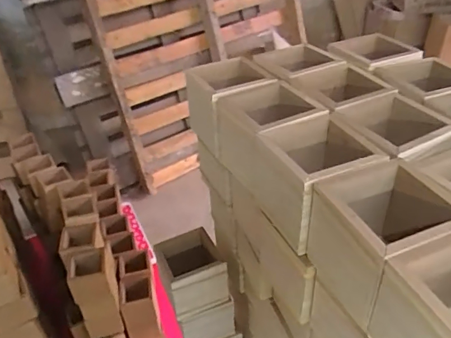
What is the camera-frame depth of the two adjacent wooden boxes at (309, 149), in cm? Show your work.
Edge pixels: (218, 101), (386, 158)
Actual size parallel to the image plane ~ 19.5 cm
Size in pixels = sqrt((386 - 218)**2 + (158 - 101)**2) = 177 px
Focal length ~ 420 px
Depth = focal length * actual size / size in pixels = 420 * 19.5 / 177 = 46.3 cm
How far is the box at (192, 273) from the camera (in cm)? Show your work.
Edge pixels: (180, 234), (207, 306)
Actual size parallel to the image plane ~ 12.4 cm
Size in pixels = sqrt((207 - 180)**2 + (306 - 234)**2) = 77 px
Depth = focal length * actual size / size in pixels = 420 * 12.4 / 77 = 67.6 cm
